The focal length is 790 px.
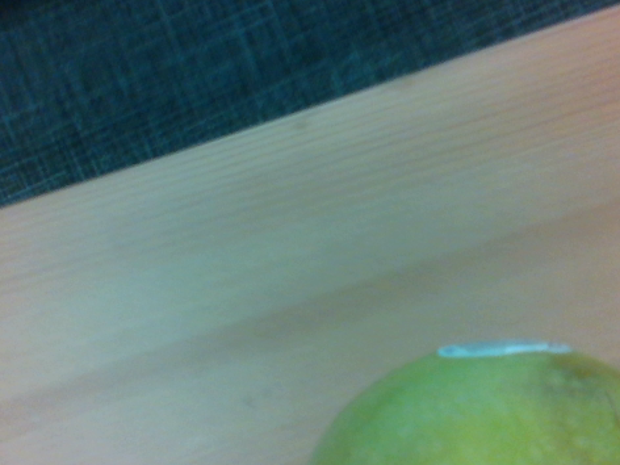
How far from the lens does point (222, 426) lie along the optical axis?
28.1cm

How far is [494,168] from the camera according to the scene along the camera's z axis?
29.1 centimetres

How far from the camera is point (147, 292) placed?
284 millimetres

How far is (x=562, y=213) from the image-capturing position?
11.47 inches

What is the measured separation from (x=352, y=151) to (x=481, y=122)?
48 millimetres

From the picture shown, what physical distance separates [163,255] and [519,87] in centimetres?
14.2

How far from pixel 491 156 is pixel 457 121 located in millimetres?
18

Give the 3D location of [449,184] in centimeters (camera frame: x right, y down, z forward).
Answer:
(5.0, -1.7, 29.0)

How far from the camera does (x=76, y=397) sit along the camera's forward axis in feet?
0.919

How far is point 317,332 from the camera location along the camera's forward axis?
285 millimetres

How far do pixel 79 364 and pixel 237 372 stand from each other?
0.056 metres

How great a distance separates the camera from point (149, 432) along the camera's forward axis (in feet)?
0.920

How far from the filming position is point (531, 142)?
0.958ft

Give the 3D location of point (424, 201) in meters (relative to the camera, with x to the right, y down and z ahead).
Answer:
(0.041, -0.011, 0.289)

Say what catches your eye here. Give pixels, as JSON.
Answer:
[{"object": "apple", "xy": [497, 447]}]
